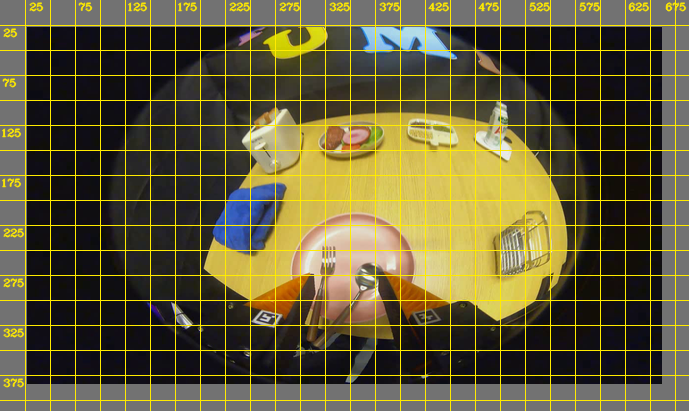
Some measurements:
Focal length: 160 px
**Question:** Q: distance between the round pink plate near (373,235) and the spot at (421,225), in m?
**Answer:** 0.089 metres

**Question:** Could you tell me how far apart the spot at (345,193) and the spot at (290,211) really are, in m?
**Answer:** 0.136 metres

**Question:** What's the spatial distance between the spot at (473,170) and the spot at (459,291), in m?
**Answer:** 0.324 metres

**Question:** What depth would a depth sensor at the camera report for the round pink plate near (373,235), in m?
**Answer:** 0.272 metres

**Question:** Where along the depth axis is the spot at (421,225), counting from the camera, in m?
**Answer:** 0.263 metres

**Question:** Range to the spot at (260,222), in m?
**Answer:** 0.302 metres

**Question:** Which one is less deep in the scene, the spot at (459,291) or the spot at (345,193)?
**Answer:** the spot at (459,291)

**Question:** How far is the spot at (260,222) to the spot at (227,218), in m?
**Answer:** 0.103 metres

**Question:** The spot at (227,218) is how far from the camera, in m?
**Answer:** 0.302 metres

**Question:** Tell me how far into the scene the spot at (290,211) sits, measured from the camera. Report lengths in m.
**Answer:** 0.357 metres

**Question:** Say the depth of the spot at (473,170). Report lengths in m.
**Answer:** 0.303 metres

